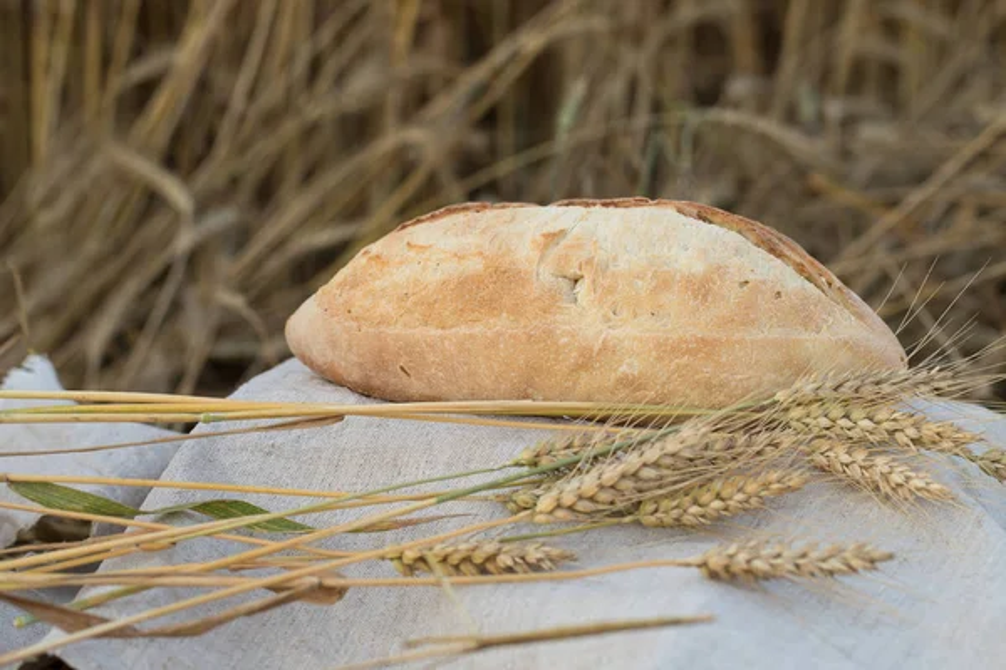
The distance of the loaf of bread located at (x=584, y=309) from the green leaf located at (x=128, y=513) is about 7.2 inches.
From where the picture was taken, the green leaf located at (x=128, y=513) is about 25.3 inches away.
The camera is separated from the spot at (x=5, y=459) by 30.3 inches.
The distance of the spot at (x=751, y=441) from the spot at (x=542, y=401) is about 3.5 inches.
The actual distance between the spot at (x=321, y=468) and the spot at (x=5, y=459) is close to 6.6 inches.
Measured from the camera, the loaf of bread is 26.5 inches away.
The image puts the spot at (x=751, y=441) at a depth of 24.4 inches.
